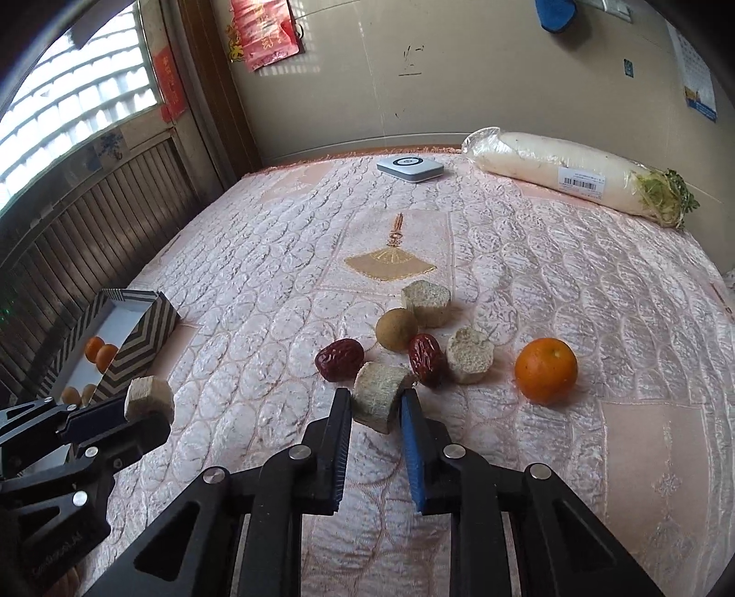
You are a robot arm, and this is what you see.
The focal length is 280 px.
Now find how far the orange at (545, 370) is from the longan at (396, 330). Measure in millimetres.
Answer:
About 80 millimetres.
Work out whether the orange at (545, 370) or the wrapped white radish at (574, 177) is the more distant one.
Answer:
The wrapped white radish.
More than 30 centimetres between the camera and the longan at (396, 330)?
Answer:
No.
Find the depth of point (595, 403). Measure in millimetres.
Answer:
About 115 millimetres.
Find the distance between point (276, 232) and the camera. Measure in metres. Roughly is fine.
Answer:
About 0.30 metres.
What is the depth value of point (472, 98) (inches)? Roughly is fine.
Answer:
About 18 inches.
